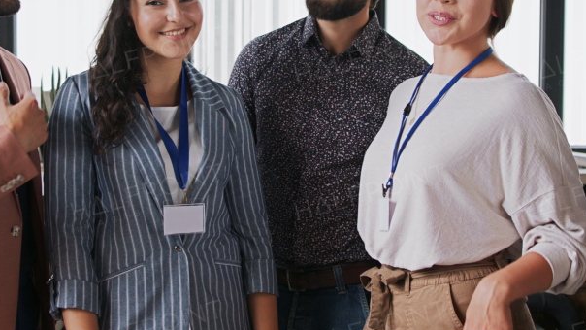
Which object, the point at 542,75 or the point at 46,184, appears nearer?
the point at 46,184

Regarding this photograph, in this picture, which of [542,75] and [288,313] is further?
[542,75]

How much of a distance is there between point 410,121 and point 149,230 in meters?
0.58

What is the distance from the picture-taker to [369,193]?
1.62 m

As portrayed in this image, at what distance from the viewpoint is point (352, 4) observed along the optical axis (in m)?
1.97

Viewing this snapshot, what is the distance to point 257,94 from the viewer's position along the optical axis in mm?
2050

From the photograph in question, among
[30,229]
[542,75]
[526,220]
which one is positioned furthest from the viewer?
[542,75]

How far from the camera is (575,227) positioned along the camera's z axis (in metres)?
1.42

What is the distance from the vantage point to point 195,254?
160 centimetres

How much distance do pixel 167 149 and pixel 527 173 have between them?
2.39 feet

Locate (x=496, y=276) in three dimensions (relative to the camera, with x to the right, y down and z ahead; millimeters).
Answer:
(360, 196, 1388)

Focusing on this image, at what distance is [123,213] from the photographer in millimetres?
1575

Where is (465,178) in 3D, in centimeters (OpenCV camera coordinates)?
(32, 2, 147)

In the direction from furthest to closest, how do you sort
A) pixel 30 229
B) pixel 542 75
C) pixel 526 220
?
pixel 542 75, pixel 30 229, pixel 526 220

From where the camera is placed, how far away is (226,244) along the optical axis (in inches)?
65.7

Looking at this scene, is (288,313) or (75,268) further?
(288,313)

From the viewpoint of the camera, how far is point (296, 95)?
200cm

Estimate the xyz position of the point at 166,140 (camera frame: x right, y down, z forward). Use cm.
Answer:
(-27, -5, 165)

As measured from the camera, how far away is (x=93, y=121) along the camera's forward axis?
1586 millimetres

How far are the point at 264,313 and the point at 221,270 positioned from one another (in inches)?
6.2

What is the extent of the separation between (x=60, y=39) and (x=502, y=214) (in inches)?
97.1

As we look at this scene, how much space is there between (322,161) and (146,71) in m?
0.51

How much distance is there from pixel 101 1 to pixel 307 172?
1.84 metres
